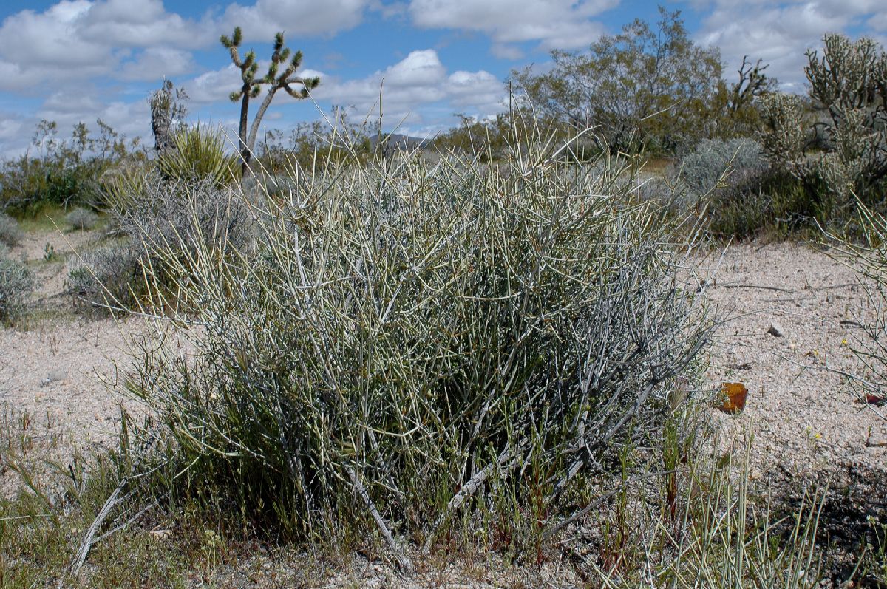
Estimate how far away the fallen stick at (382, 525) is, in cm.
239.6
